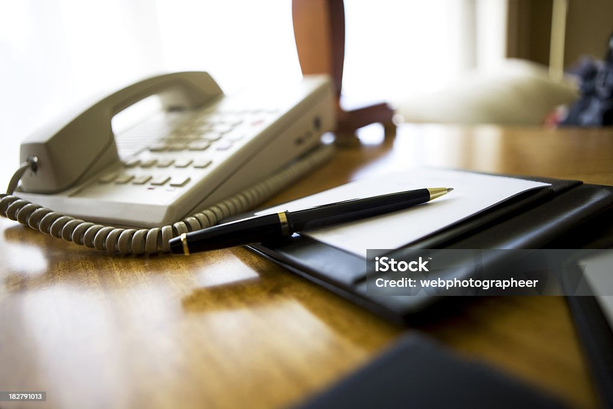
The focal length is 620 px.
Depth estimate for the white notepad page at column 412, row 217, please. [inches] 11.8 in.
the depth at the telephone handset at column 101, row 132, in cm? 42.8 cm.
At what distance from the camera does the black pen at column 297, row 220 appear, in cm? 29.7 cm.
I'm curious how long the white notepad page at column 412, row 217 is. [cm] 14.2 cm.
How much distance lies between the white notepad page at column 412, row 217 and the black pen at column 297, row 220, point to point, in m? 0.055 m.
